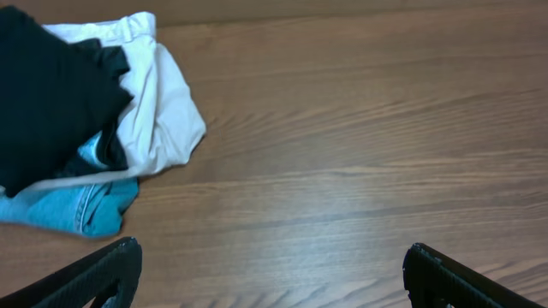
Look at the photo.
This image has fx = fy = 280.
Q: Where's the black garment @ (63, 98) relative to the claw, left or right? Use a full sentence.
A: With respect to the fingers, the black garment @ (63, 98) is located on the left.
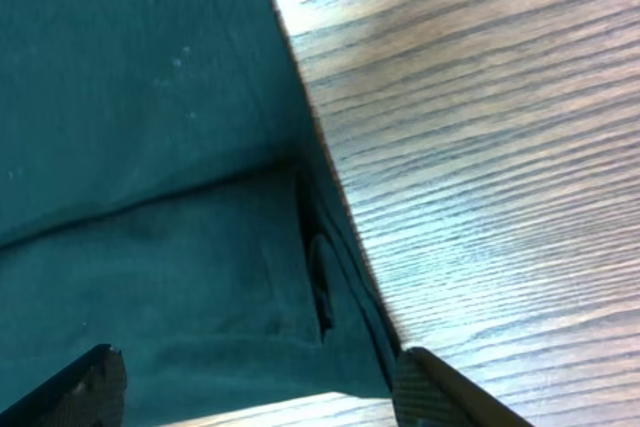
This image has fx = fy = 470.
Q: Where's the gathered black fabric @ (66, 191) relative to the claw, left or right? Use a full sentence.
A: With respect to the fingers, the gathered black fabric @ (66, 191) is located on the left.
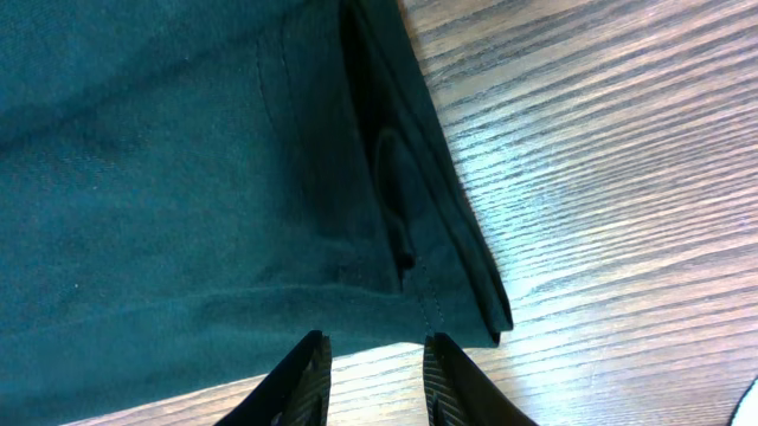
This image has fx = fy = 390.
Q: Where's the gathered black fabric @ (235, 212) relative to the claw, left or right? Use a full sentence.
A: With respect to the fingers, the gathered black fabric @ (235, 212) is located on the left.
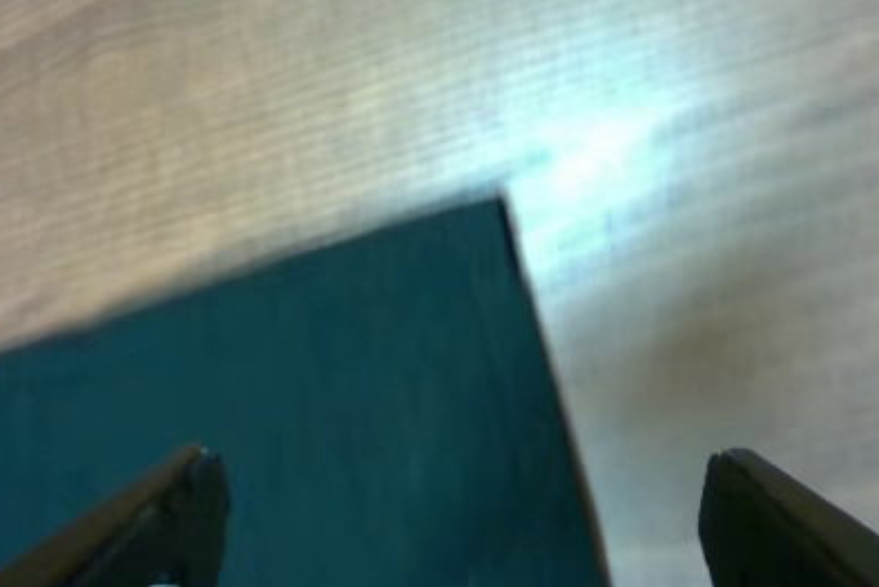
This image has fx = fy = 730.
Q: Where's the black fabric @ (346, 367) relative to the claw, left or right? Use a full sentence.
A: With respect to the fingers, the black fabric @ (346, 367) is located on the left.
